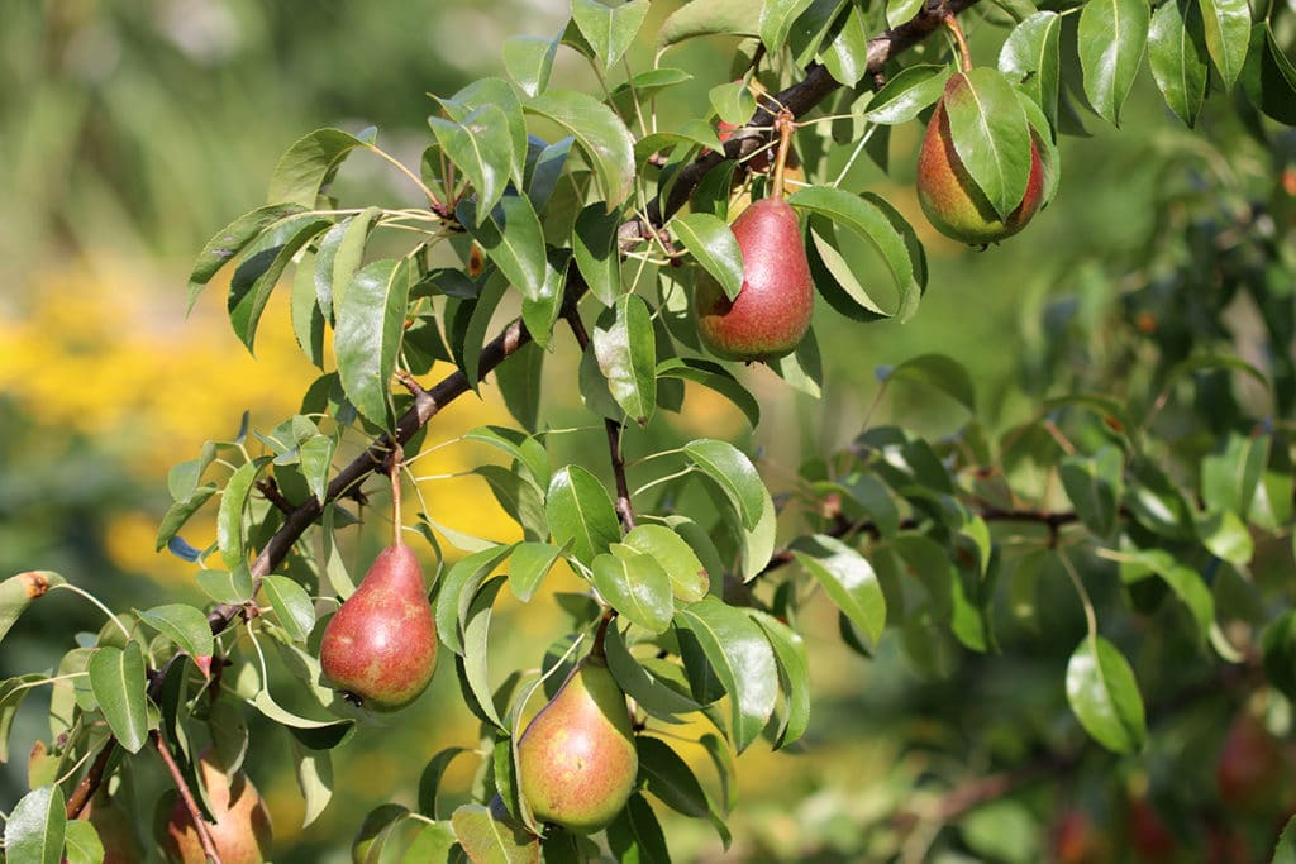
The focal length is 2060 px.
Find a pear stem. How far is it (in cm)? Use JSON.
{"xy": [395, 492], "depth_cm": 92.7}
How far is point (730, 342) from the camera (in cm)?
93.2
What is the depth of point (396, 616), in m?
0.924
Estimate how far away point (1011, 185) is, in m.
0.926
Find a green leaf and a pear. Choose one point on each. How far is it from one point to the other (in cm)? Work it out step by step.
Green leaf: at (372, 335), depth ≈ 88.6 cm
Pear: at (580, 753), depth ≈ 89.5 cm
Offset across the image ≈ 20.1 cm
Depth offset = 89.5 - 88.6 = 0.9 cm
Distance = √(offset across the image² + depth offset²) = √(20.1² + 0.9²) = 20.1 cm
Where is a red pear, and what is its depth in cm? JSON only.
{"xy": [382, 635], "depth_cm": 91.5}
